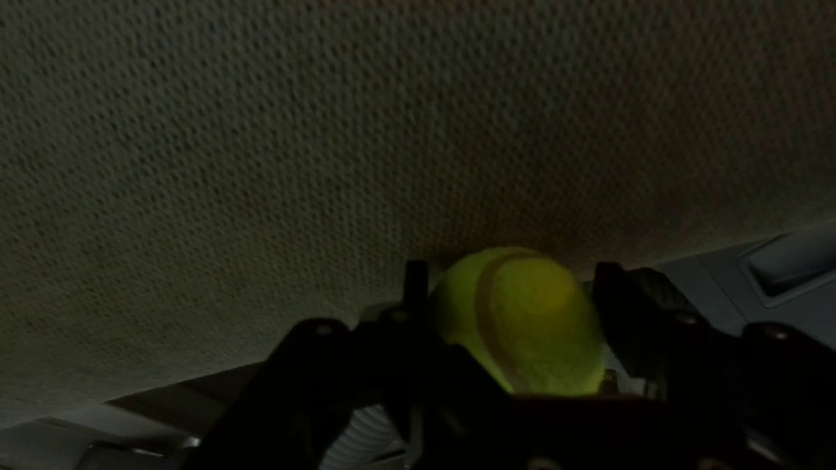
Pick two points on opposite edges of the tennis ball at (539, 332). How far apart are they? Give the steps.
Real size ≈ 5.8 cm
Endpoints: (456, 263), (600, 383)
Apparent size = sqrt((600 - 456)^2 + (383 - 263)^2) = 187 px
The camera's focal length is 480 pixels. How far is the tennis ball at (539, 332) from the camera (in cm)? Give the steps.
Depth = focal length * real size / apparent size = 480 * 5.8 / 187 = 14.9 cm
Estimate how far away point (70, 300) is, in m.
0.170
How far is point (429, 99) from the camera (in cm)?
12.6
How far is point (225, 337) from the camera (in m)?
0.200
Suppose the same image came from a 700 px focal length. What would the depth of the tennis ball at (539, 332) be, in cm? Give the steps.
Depth = focal length * real size / apparent size = 700 * 5.8 / 187 = 21.7 cm
